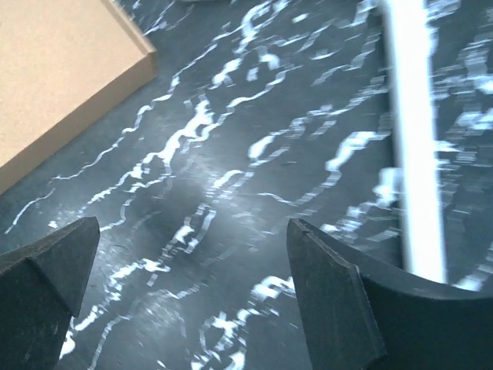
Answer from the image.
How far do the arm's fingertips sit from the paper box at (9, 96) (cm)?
17.1 cm.
